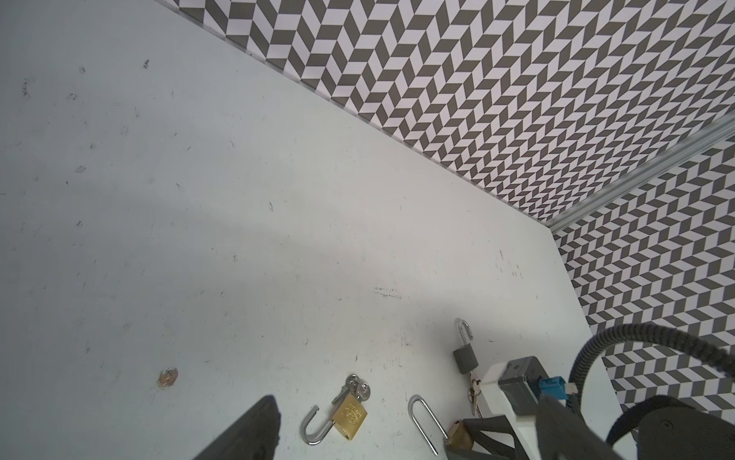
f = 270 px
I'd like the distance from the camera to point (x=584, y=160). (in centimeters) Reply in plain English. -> The range from the camera to point (x=584, y=160) is 59.0 cm.
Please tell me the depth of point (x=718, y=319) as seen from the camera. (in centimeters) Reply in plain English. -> The range from the camera to point (x=718, y=319) is 44.7 cm.
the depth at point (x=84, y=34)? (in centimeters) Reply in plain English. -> From the lens, point (x=84, y=34) is about 30.8 cm away.
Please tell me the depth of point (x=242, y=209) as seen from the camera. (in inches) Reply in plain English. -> Looking through the camera, point (x=242, y=209) is about 11.6 in away.
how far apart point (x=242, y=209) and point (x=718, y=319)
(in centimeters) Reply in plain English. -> The real-world distance between point (x=242, y=209) and point (x=718, y=319) is approximately 86.3 cm.
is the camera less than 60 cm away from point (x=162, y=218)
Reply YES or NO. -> YES
